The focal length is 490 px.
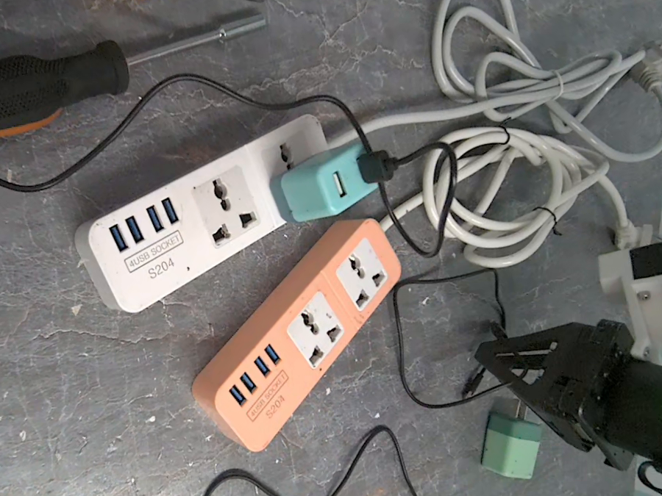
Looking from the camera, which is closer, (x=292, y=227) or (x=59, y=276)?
(x=59, y=276)

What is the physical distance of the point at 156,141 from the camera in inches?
10.89

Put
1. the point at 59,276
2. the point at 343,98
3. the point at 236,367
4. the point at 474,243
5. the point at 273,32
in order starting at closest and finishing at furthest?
the point at 59,276 → the point at 236,367 → the point at 273,32 → the point at 343,98 → the point at 474,243

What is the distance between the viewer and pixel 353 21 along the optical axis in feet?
1.238

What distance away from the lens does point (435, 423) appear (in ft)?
1.387

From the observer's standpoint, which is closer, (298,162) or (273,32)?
(298,162)

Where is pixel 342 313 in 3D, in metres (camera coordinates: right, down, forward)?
(0.005, 0.040, 0.322)

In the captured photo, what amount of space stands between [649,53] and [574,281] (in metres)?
0.234

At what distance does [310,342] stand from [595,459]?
42.7 cm

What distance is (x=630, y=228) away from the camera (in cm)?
58.3

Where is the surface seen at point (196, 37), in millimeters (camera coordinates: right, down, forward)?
(-79, -113, 285)

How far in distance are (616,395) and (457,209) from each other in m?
0.158

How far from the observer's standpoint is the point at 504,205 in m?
0.484

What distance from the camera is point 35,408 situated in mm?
226

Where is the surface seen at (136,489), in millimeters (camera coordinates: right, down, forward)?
(-112, 132, 259)

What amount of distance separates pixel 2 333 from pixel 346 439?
0.244 m

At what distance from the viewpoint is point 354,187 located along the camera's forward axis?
270 millimetres

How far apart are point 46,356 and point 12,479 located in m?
0.062

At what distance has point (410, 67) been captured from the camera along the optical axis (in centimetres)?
41.4

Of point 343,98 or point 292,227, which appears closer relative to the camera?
point 292,227

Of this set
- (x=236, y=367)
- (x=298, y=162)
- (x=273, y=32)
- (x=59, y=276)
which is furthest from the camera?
(x=273, y=32)

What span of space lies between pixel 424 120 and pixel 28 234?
0.935 feet

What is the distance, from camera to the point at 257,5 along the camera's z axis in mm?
325
